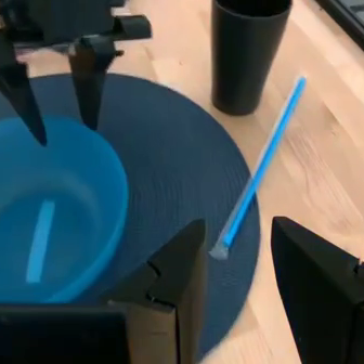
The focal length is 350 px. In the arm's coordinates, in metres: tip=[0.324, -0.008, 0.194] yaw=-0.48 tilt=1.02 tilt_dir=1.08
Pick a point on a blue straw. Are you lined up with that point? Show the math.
Blue straw: pixel (262, 162)
Spot straight below the gripper: (214, 352)
Offset right in the picture ≈ 0.053 m
Offset up in the picture ≈ 0.180 m
Picture right, in the arm's axes = (cos(yaw), sin(yaw)) = (cos(-0.48), sin(-0.48)) = (0.887, -0.462)
Picture up, in the arm's axes = (-sin(yaw), cos(yaw)) = (0.462, 0.887)
Move = offset right · picture right + offset up · picture up = 0.053 · (0.887, -0.462) + 0.180 · (0.462, 0.887) = (0.130, 0.135) m
New position = tip + move = (0.324, -0.008) + (0.130, 0.135) = (0.454, 0.127) m
Distance to move = √(0.130² + 0.135²) = 0.187 m
Lined up (within 0.02 m)? 0.187 ≥ 0.02, so no
